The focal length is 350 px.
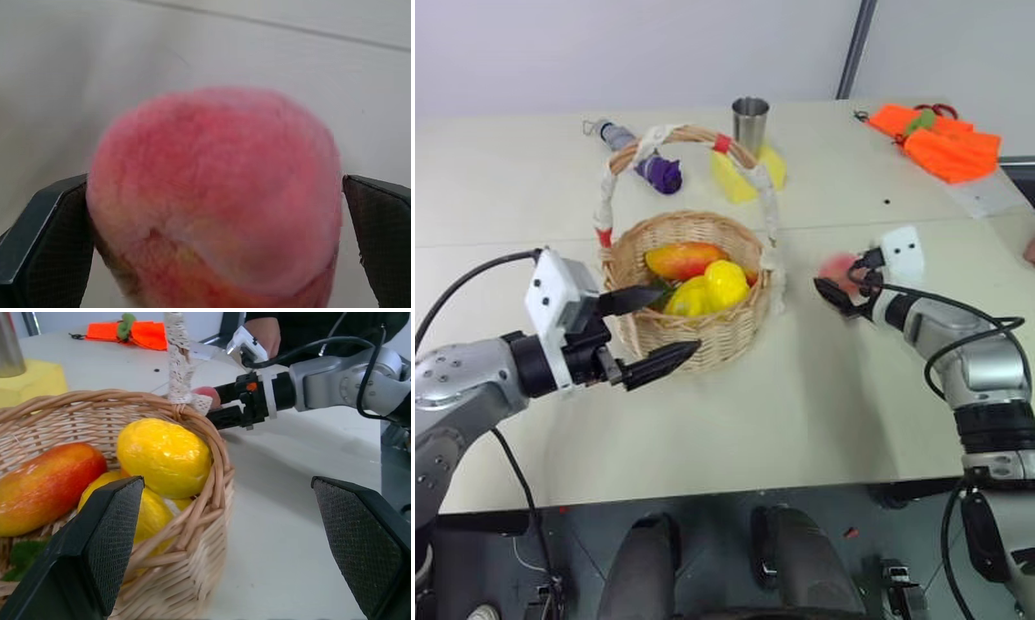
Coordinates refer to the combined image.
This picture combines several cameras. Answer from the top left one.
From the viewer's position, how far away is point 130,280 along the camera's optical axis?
0.072 meters

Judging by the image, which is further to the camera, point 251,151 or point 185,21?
point 185,21

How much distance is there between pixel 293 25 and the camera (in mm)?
199

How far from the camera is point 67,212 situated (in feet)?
0.240

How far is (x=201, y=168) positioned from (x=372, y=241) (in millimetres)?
51

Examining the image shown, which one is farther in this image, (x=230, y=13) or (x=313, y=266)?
(x=230, y=13)

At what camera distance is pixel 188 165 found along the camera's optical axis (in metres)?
0.065

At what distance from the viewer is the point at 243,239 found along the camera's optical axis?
64 mm

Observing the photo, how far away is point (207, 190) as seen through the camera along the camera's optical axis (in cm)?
6.4

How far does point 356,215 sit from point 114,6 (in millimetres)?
171

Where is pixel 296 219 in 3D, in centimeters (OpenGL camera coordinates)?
(1.7, -1.2, -6.6)

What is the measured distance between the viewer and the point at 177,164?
0.065 meters

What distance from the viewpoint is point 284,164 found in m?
0.068

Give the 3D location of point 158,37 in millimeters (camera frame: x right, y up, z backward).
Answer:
(-26, 63, -189)

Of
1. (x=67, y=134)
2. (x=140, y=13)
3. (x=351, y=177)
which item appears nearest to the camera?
(x=351, y=177)

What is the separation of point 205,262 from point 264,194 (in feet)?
0.057
